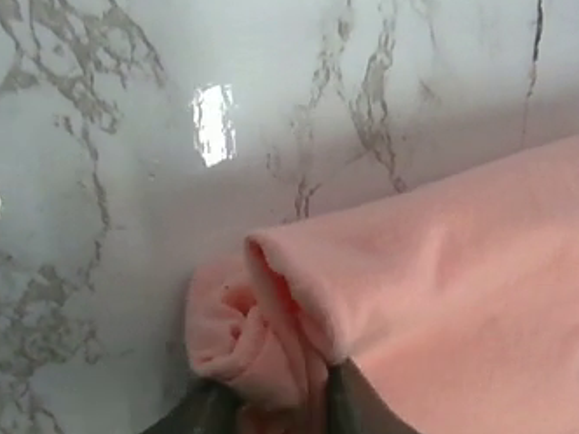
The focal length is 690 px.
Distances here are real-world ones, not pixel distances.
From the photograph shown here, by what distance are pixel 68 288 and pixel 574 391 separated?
152 millimetres

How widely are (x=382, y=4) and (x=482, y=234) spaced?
0.06 metres

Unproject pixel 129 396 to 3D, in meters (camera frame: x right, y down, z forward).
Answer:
(-0.033, 0.037, 0.137)

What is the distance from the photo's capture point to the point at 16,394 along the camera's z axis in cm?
12.1

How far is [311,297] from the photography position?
12.7cm

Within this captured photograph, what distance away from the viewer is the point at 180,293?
5.55 inches

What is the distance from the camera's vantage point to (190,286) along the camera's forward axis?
14.1 cm

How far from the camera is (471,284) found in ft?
0.54

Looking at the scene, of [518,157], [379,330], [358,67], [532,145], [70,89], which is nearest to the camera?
[70,89]

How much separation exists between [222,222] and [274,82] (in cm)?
3.1

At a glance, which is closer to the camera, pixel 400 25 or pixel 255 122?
pixel 255 122

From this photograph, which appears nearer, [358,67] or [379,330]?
[379,330]

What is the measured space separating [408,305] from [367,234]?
0.058ft

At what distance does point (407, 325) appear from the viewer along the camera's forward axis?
0.15 m

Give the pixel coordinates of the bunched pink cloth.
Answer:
(274, 337)

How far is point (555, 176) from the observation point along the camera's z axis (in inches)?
7.46

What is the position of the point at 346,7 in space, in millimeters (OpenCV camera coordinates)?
(13, -46, 157)

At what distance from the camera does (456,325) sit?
167mm
